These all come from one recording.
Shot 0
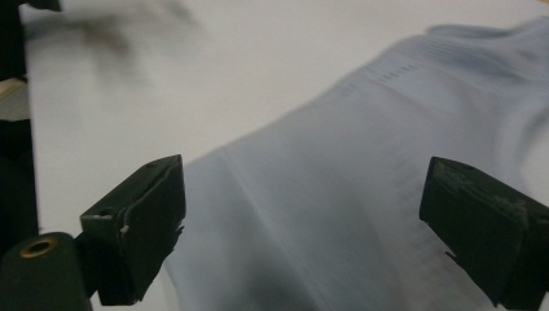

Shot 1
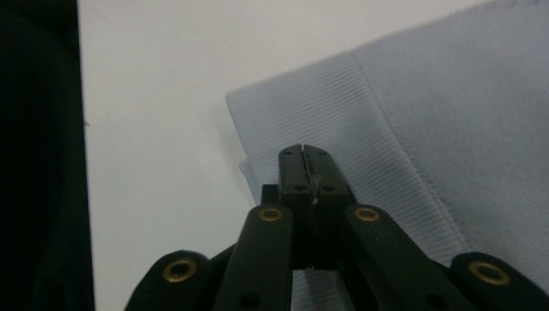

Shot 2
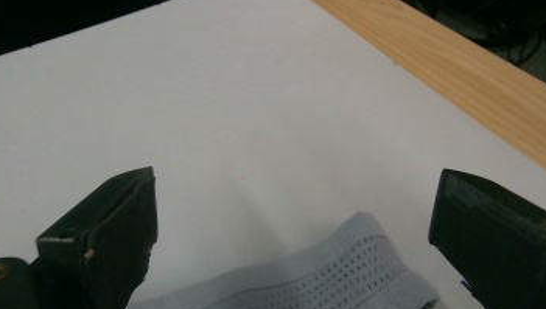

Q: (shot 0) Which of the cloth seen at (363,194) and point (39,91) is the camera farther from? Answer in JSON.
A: {"result": "point (39,91)"}
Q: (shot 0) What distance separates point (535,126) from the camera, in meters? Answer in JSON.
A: {"result_m": 0.209}
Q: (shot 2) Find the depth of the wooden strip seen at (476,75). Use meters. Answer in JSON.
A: {"result_m": 0.282}
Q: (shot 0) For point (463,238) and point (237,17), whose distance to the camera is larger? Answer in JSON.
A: {"result": "point (237,17)"}
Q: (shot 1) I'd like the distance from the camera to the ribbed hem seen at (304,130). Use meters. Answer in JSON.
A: {"result_m": 0.124}
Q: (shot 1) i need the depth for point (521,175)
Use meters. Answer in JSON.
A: {"result_m": 0.099}
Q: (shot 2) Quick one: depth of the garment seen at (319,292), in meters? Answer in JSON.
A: {"result_m": 0.134}
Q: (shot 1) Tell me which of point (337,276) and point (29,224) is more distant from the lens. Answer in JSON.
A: {"result": "point (29,224)"}
